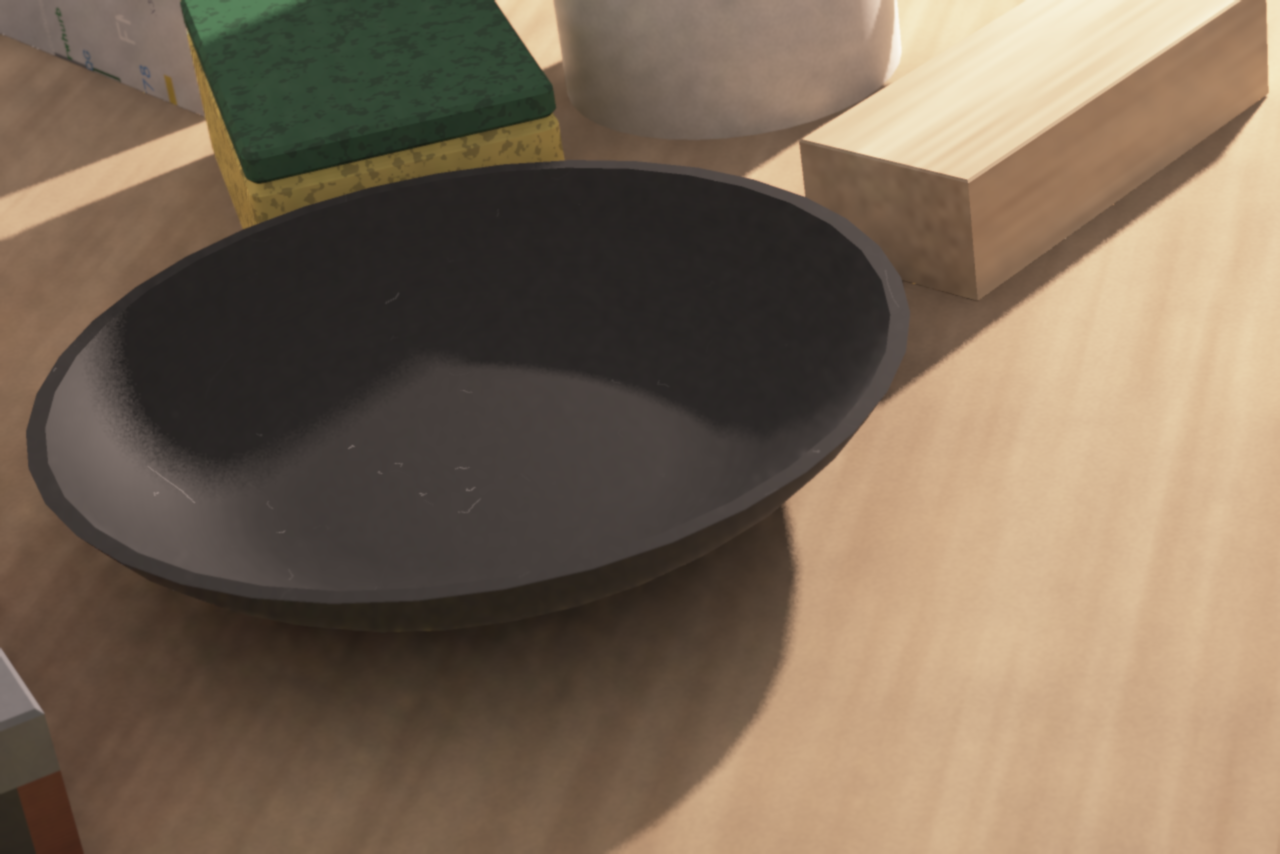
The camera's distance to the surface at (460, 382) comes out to 48.5 cm.
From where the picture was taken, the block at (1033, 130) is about 49.6 cm away.
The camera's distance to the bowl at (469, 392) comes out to 48.2 cm.
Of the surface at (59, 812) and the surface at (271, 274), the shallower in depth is the surface at (59, 812).
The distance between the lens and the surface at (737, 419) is 46.1 cm.
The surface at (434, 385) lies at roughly 48.5 cm from the camera.
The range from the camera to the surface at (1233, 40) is 53.5 cm.
